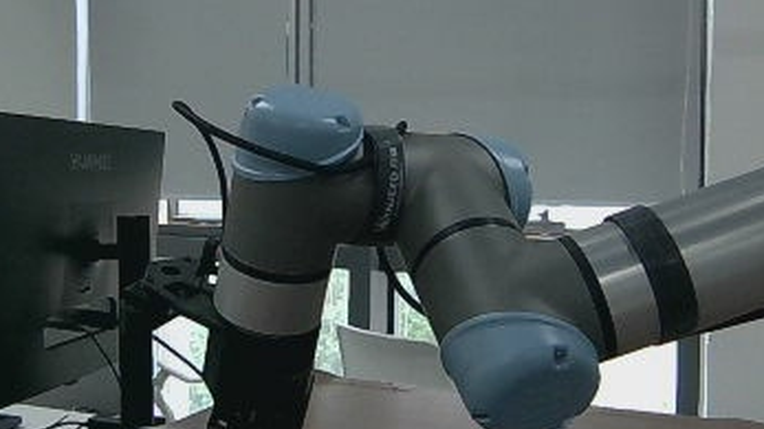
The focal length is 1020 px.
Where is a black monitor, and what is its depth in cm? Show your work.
Position in the image: (40, 188)
Edges: (36, 398), (58, 119)
Span in the image = √((58 − 36)² + (398 − 119)²) = 280 px
True span ≈ 31.7 cm
Distance = focal length × true span / span in the image = 1020 × 31.7 / 280 = 115.5 cm
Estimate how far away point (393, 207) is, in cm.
62.0
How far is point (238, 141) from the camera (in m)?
0.61
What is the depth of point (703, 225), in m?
0.54
